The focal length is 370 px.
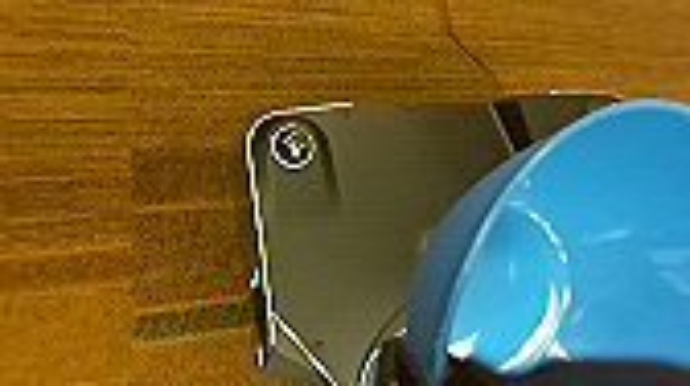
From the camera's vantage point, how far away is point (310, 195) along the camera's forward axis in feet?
1.472

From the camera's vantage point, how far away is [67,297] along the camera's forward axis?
2.060 ft

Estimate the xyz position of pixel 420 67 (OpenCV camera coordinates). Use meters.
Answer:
(0.183, -0.302, 0.895)

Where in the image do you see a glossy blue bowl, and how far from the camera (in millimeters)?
(556,248), 182 millimeters

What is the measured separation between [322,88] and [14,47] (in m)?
0.574

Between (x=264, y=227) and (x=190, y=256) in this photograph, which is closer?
(x=264, y=227)

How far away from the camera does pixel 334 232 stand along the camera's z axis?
443 mm

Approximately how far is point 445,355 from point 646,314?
102 millimetres

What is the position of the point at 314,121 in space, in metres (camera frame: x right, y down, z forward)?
(-0.039, -0.092, 0.474)

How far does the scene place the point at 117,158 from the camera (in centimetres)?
68.6

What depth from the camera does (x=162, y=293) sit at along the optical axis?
2.171ft

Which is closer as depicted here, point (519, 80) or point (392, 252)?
point (392, 252)

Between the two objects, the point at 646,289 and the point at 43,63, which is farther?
the point at 43,63

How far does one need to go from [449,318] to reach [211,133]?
682mm

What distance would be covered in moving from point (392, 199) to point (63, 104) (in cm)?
63.7

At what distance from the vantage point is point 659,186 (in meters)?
0.159

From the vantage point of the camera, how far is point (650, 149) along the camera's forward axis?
5.90 inches

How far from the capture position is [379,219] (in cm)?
45.7
